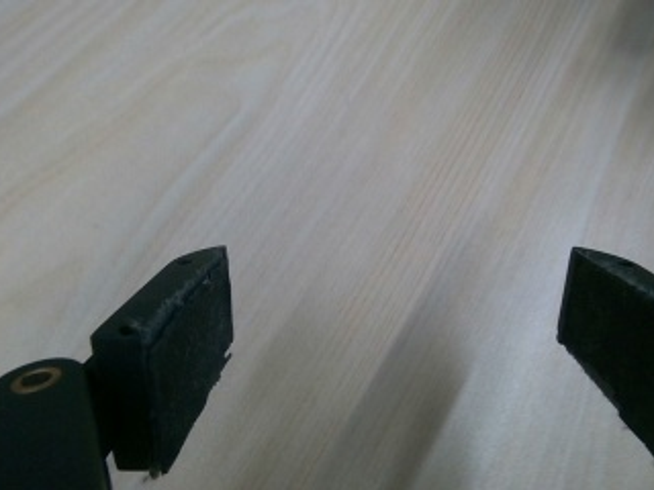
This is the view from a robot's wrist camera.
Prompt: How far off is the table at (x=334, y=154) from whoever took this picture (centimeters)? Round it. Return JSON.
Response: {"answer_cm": 15}

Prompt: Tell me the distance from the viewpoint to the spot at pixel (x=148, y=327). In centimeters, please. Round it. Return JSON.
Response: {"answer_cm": 7}

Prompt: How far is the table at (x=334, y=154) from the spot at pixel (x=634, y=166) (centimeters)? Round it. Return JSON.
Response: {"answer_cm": 11}

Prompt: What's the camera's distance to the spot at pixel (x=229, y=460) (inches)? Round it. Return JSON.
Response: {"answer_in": 5}

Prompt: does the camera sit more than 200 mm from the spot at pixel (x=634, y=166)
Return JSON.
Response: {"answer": false}

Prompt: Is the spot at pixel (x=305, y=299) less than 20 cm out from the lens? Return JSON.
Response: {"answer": true}

